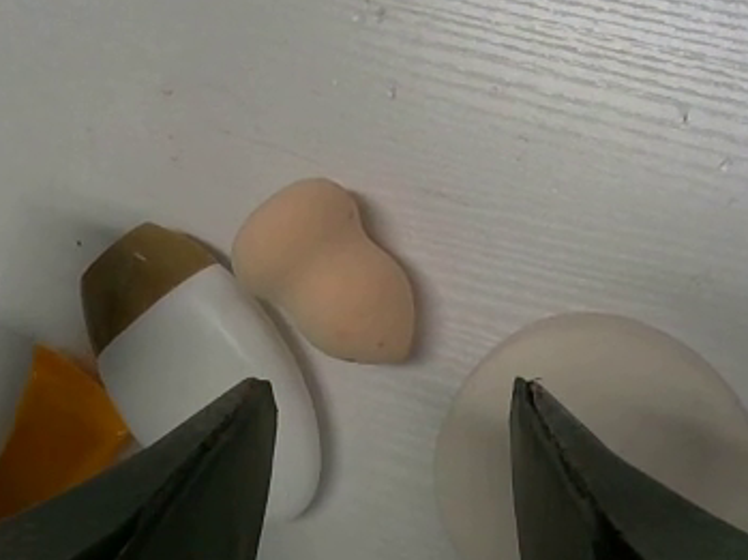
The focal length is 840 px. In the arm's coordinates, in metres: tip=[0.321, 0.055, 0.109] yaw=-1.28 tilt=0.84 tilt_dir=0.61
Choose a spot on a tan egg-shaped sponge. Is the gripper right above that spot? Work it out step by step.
Tan egg-shaped sponge: pixel (305, 256)
Going straight down, the gripper lands at: (510, 335)
Error right in the image: about -0.050 m
Error up in the image: about 0.022 m
Image right, in the arm's axes = (cos(yaw), sin(yaw)) = (cos(-1.28), sin(-1.28)) = (0.287, -0.958)
Image up, in the arm's axes = (-sin(yaw), cos(yaw)) = (0.958, 0.287)
Move = error right * image right + error up * image up = -0.050 * (0.287, -0.958) + 0.022 * (0.958, 0.287) = (0.007, 0.054) m
Goal = tip + move = (0.321, 0.055) + (0.007, 0.054) = (0.328, 0.109) m
Distance to move = sqrt(0.007^2 + 0.054^2) = 0.054 m
Lined up (within 0.02 m)? 0.054 >= 0.02, so no
